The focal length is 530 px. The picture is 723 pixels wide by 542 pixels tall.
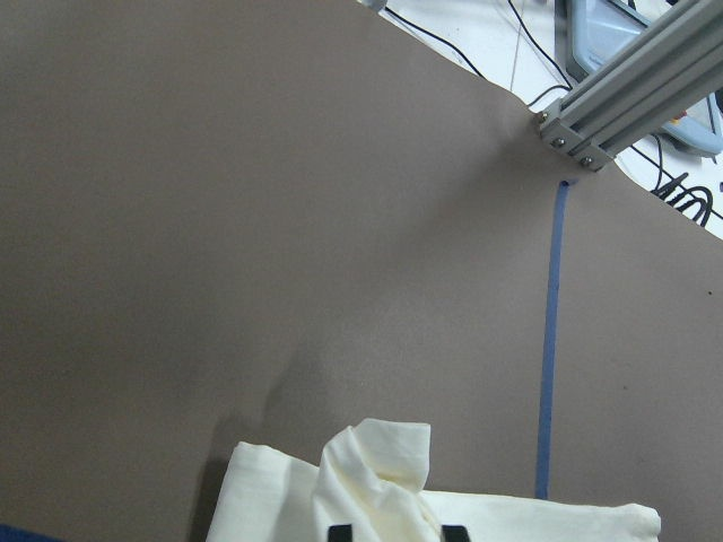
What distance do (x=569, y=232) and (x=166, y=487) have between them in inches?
13.50

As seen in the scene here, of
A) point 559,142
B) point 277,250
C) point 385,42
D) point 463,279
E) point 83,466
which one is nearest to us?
point 83,466

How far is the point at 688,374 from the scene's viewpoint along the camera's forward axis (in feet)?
1.40

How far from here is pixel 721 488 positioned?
392 mm

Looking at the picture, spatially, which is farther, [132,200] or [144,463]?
[132,200]

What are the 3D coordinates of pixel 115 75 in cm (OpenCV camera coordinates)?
(-13.6, -11.0, 29.0)

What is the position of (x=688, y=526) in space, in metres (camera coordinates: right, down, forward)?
(0.226, 0.175, 0.361)

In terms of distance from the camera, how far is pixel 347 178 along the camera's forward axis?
338 mm

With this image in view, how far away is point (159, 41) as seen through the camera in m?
0.31

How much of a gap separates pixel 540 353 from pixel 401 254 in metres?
0.12

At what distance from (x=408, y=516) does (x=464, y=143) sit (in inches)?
11.03

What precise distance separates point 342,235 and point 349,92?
0.12 m

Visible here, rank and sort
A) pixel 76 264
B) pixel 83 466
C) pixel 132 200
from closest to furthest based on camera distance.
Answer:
pixel 83 466
pixel 76 264
pixel 132 200

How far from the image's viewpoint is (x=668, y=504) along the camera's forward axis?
36.0 cm

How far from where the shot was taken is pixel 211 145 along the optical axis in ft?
0.99

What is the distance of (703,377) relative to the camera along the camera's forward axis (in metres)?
0.43

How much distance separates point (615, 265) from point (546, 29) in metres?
0.46

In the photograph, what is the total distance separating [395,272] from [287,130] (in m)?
0.11

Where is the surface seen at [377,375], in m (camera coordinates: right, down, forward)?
(0.009, 0.057, 0.293)

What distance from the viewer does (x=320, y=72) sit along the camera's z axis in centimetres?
36.2

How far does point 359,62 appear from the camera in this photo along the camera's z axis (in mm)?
384

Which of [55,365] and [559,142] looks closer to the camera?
[55,365]
